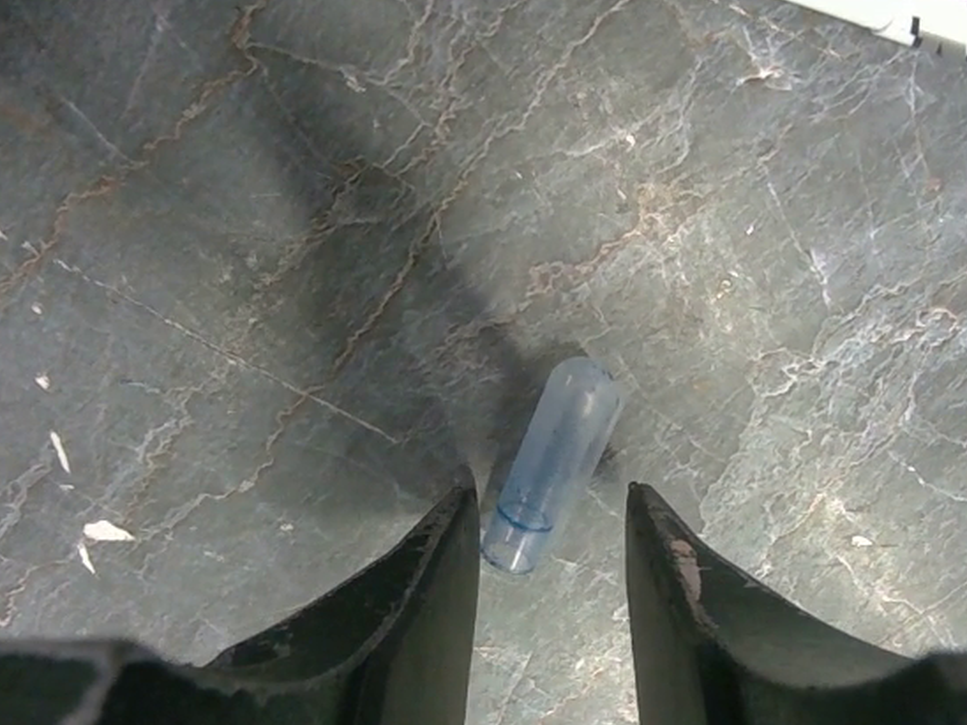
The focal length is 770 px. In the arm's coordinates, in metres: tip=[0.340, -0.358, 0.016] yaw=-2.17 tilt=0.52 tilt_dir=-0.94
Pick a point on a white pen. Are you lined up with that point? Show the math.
White pen: pixel (925, 13)
Where the gripper would land: (550, 498)
Offset right in the picture ≈ 0.061 m
Offset up in the picture ≈ 0.086 m
Picture right, in the arm's axes = (cos(yaw), sin(yaw)) = (cos(-2.17), sin(-2.17)) = (-0.564, -0.826)
Picture up, in the arm's axes = (-sin(yaw), cos(yaw)) = (0.826, -0.564)
Move = offset right × picture right + offset up × picture up = 0.061 × (-0.564, -0.826) + 0.086 × (0.826, -0.564) = (0.037, -0.099) m
Target = tip + move = (0.340, -0.358) + (0.037, -0.099) = (0.377, -0.457) m
Distance to move = √(0.037² + (-0.099)²) = 0.106 m
Lined up (within 0.02 m)? 0.106 ≥ 0.02, so no
